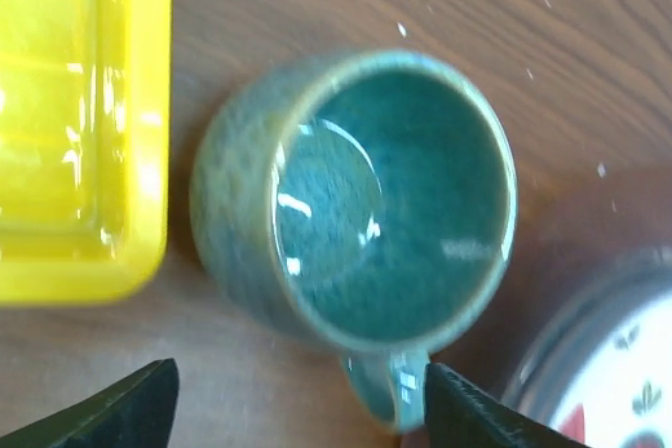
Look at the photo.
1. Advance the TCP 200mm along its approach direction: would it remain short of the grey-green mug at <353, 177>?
no
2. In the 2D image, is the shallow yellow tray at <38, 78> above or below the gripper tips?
The shallow yellow tray at <38, 78> appears above the gripper tips in the 2D image.
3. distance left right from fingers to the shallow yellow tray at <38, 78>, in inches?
My estimate is 4in to the left.
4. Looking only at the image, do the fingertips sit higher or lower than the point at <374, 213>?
In the image, the fingertips appear lower than the point at <374, 213>.
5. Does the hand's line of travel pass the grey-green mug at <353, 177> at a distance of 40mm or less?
yes
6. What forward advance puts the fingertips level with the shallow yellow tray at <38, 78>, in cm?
Close to 9cm.
